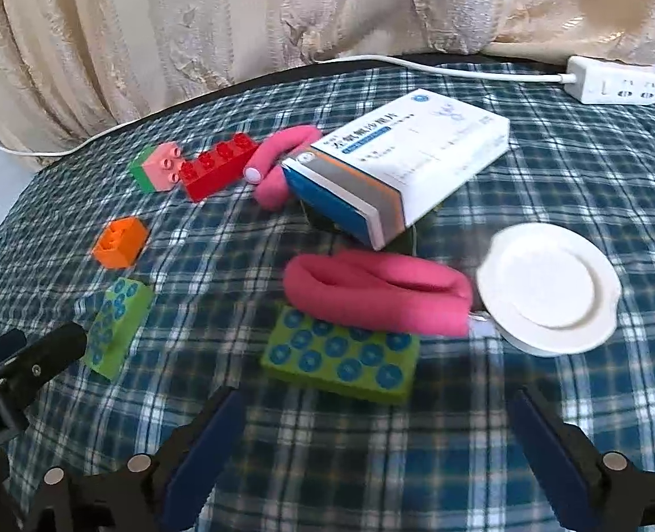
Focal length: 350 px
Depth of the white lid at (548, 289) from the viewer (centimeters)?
~12.1 centimeters
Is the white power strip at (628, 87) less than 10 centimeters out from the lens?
no
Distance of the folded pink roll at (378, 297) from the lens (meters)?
~0.127 meters
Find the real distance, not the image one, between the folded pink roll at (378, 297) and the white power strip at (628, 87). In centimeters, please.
~35.6 centimeters
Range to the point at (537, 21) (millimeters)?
~266 millimeters
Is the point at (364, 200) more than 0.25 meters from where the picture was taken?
no
